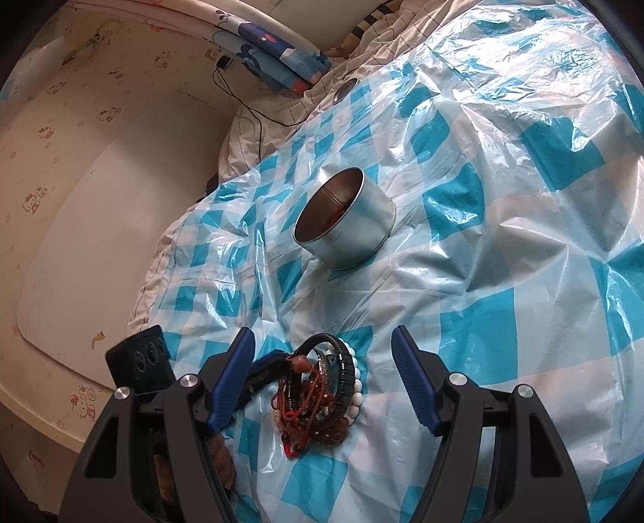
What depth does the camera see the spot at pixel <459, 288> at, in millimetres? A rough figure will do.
~146 mm
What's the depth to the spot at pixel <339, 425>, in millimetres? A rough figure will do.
~153 mm
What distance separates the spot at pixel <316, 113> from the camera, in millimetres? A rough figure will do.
~618 mm
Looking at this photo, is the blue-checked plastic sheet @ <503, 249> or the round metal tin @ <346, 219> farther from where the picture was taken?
The round metal tin
